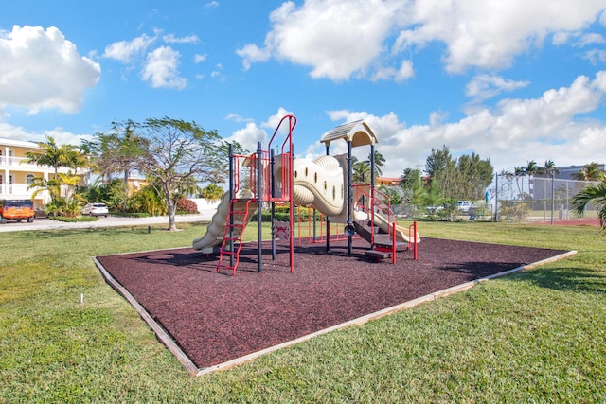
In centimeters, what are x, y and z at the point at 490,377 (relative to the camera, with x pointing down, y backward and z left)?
(168, -343, -179)

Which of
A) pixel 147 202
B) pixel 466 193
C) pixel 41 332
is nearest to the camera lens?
pixel 41 332

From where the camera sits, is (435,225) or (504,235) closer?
(504,235)

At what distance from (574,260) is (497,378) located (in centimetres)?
825

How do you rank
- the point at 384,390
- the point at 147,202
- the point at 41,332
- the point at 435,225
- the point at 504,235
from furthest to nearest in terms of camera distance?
the point at 147,202
the point at 435,225
the point at 504,235
the point at 41,332
the point at 384,390

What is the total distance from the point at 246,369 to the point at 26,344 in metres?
2.81

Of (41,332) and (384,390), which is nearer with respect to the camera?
(384,390)

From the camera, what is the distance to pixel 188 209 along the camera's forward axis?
39750 millimetres

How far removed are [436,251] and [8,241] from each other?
1738 cm

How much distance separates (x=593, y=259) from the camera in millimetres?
9609

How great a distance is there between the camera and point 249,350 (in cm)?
408

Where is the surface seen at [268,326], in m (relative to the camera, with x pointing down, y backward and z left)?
(1.69, -4.85, 0.47)

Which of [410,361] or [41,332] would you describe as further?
[41,332]

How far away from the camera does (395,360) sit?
380 centimetres

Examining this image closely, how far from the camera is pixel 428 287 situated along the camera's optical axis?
6.93 m

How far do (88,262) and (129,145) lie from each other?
31.4 feet

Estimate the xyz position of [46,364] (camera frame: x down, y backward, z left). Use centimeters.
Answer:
(172, -379, 270)

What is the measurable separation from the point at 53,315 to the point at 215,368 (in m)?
3.28

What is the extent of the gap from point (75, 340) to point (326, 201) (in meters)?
7.39

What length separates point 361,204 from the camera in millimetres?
12477

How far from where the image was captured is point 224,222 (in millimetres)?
10227

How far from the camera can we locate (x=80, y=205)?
29.0 m

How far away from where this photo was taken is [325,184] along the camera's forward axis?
10.7 metres
